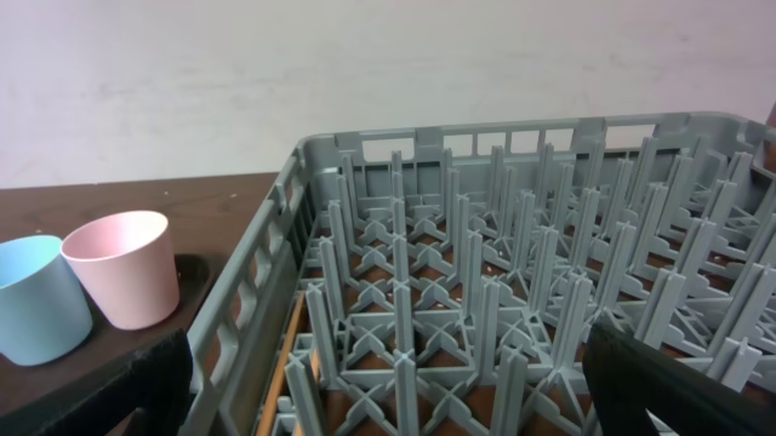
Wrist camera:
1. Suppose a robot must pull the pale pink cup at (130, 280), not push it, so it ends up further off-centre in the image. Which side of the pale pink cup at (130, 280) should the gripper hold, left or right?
left
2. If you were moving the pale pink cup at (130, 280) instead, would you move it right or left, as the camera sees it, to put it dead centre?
right
